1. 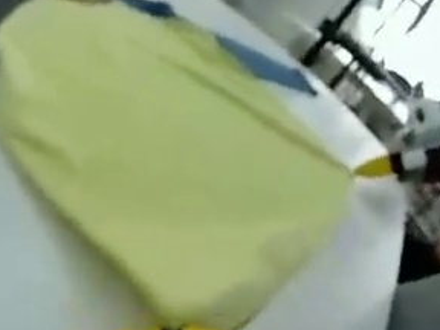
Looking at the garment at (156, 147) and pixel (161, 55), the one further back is pixel (161, 55).
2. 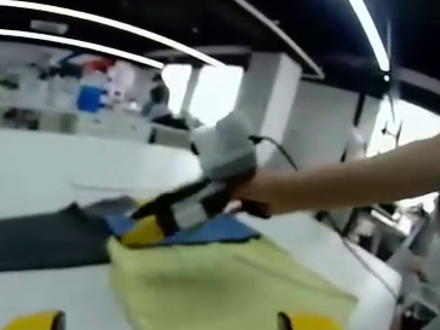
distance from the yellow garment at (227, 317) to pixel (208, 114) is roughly 5.948 meters
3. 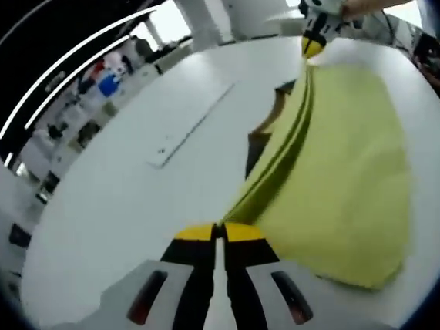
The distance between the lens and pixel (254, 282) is 0.054 meters.
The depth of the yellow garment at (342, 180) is 0.126 meters.
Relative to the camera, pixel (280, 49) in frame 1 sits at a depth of 0.770 meters.
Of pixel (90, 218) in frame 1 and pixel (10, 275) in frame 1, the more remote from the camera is pixel (90, 218) in frame 1.
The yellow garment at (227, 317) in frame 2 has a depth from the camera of 0.255 meters.
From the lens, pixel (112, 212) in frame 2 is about 0.406 meters away.
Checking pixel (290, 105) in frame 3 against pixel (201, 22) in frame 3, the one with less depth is pixel (290, 105) in frame 3.
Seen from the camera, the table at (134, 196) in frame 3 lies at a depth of 0.246 meters.
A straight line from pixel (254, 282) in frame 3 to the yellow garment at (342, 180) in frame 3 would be 0.131 meters long.
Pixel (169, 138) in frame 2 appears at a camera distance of 3.056 meters.
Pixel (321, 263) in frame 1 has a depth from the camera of 0.248 meters.
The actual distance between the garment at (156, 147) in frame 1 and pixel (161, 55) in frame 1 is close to 0.158 meters.
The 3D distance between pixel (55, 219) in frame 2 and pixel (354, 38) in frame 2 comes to 4.150 meters.
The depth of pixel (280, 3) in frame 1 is 4.397 meters.
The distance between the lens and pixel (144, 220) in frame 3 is 0.206 meters.
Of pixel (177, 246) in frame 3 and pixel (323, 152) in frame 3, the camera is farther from pixel (323, 152) in frame 3.
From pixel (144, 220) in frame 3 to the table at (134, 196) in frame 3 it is 0.060 meters.
